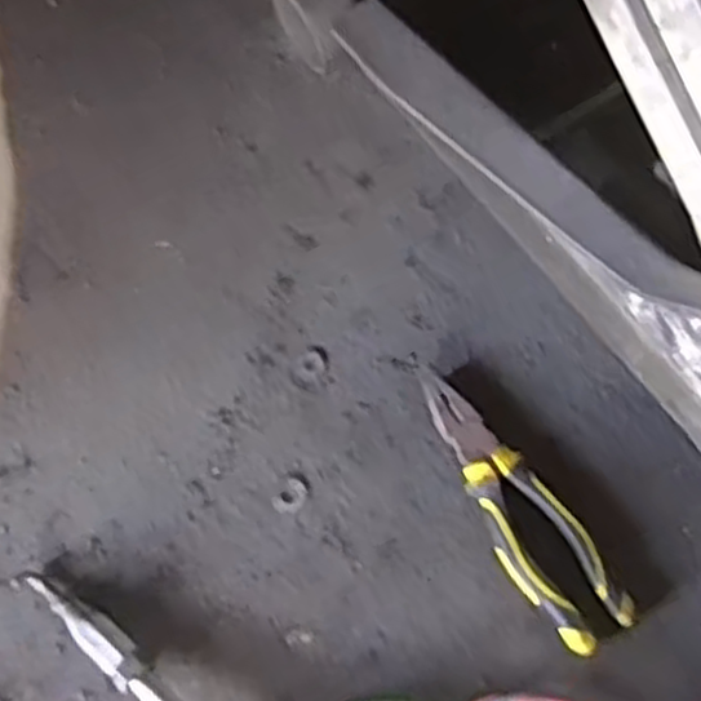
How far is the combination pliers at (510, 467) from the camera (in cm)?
64.4
